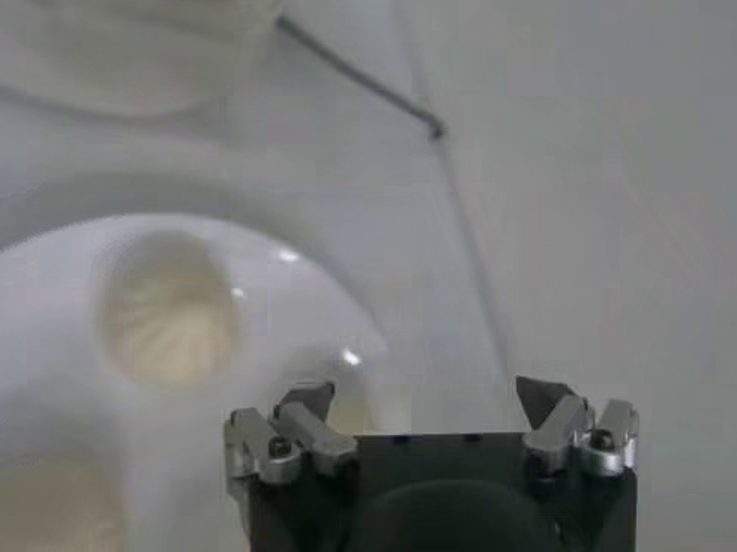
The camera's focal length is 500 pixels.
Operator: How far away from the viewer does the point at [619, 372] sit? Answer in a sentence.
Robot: I'd estimate 16.8 in.
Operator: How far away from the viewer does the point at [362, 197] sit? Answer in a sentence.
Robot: I'd estimate 19.0 in.
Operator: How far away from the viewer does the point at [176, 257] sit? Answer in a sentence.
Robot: I'd estimate 13.2 in.
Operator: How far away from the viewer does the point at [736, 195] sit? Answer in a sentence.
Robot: I'd estimate 13.9 in.
